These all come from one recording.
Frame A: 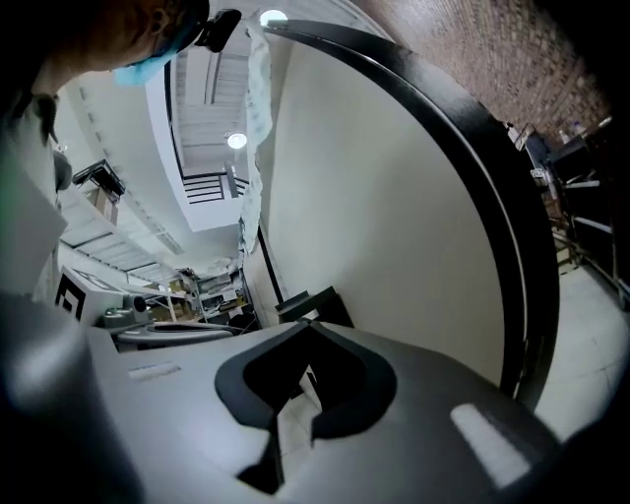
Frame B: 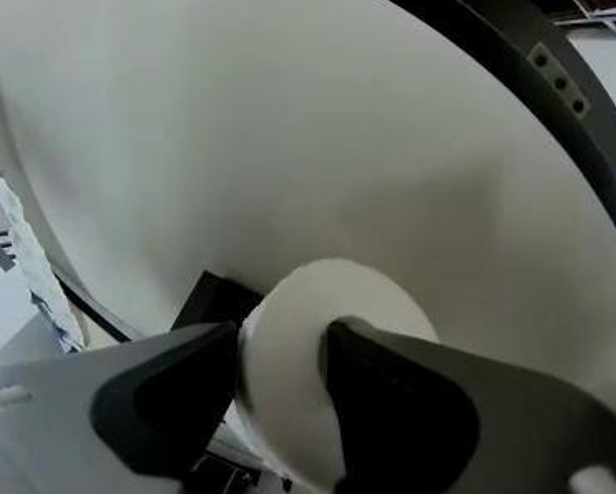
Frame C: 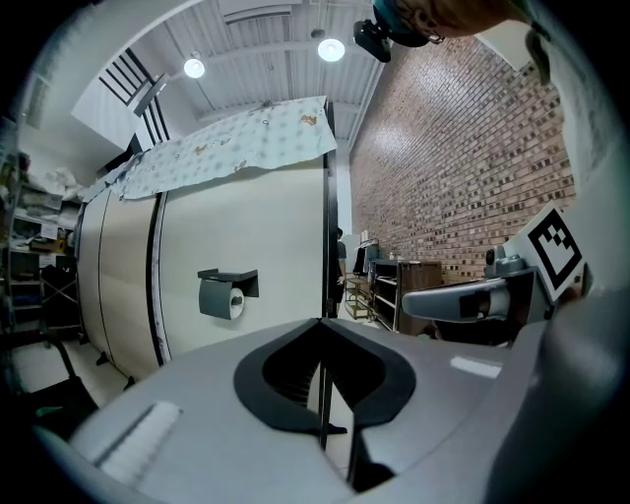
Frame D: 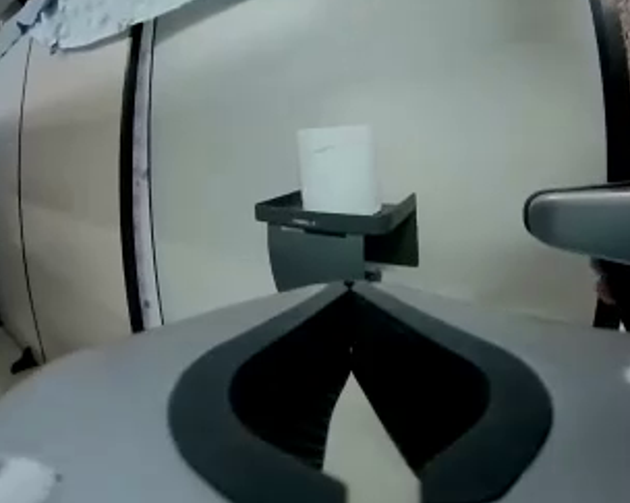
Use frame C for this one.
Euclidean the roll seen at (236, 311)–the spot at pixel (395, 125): 362cm
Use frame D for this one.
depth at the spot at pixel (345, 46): 36cm
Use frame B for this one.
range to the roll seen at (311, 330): 9cm
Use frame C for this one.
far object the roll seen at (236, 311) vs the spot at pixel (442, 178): the spot at pixel (442, 178)
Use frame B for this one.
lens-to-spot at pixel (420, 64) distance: 7cm
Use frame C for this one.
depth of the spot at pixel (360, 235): 438cm
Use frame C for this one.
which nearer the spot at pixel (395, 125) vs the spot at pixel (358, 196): the spot at pixel (395, 125)
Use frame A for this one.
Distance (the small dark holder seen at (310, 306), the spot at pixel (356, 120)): 25cm
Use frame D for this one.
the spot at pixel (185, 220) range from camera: 67cm
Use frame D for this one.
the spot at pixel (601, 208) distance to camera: 9cm
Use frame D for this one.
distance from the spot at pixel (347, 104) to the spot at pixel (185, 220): 45cm
